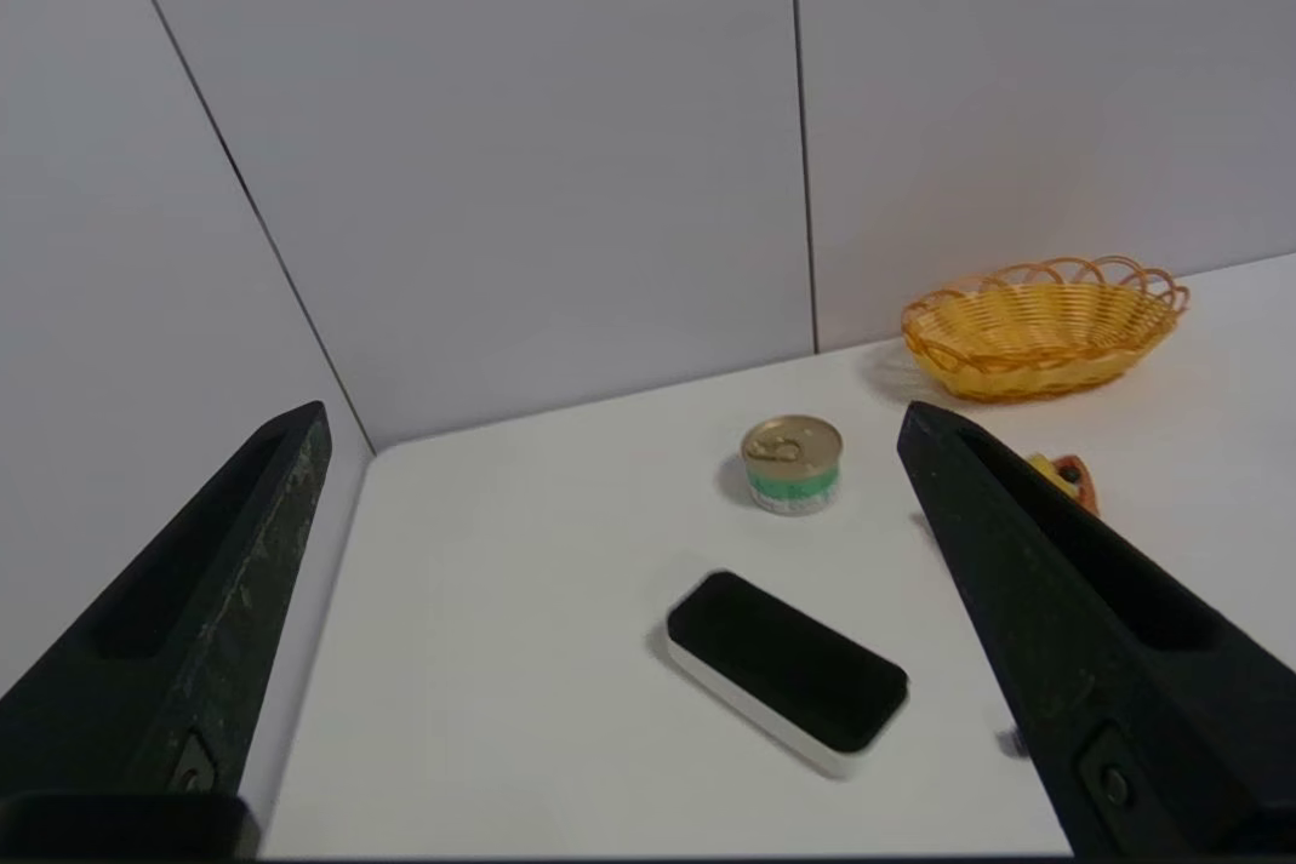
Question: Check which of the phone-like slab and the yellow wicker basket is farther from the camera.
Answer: the yellow wicker basket

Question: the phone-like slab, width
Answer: 0.063 meters

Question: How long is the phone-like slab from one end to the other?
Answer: 0.122 meters

